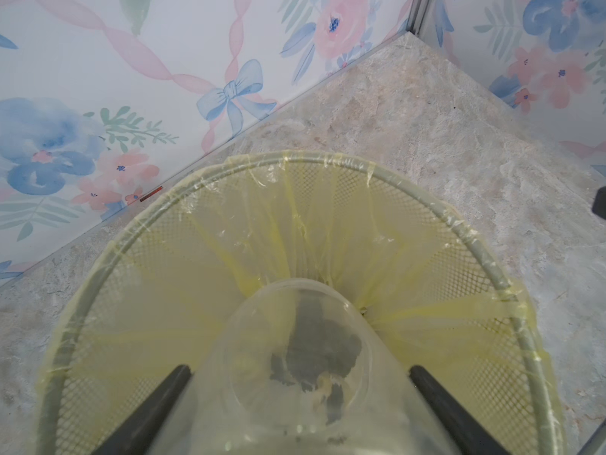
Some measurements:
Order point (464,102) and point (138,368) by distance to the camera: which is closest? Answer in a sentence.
Measured from the camera, the closer of point (464,102) and point (138,368) is point (138,368).

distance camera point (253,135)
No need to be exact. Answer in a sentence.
The image puts point (253,135) at a depth of 21in.

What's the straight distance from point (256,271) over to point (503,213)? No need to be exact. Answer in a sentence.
The straight-line distance between point (256,271) and point (503,213) is 18in.

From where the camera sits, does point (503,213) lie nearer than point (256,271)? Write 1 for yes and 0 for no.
0

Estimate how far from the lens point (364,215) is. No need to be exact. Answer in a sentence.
The camera sees point (364,215) at a depth of 8in.

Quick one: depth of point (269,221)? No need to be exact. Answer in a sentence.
Point (269,221) appears at a camera distance of 8in.

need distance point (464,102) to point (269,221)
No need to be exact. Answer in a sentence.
Measured in 3D, the distance from point (464,102) to point (269,221) is 22in.

